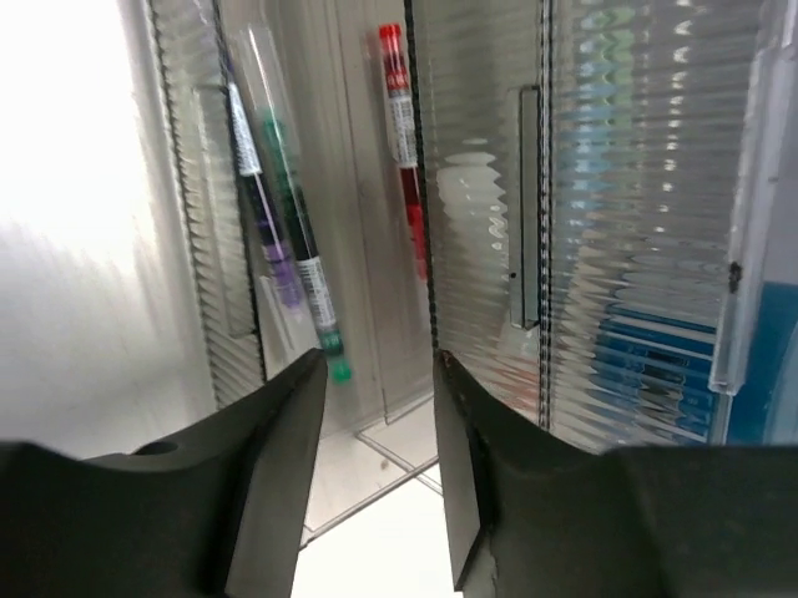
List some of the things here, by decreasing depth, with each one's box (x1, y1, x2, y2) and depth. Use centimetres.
red pen: [379, 24, 428, 280]; 20.3 cm
purple pen: [229, 82, 303, 309]; 18.7 cm
green pen: [241, 27, 352, 382]; 18.2 cm

